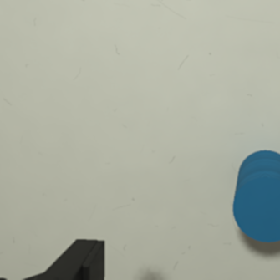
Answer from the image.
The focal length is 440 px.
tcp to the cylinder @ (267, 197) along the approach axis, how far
47 millimeters forward.
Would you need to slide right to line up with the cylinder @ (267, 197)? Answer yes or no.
Yes.
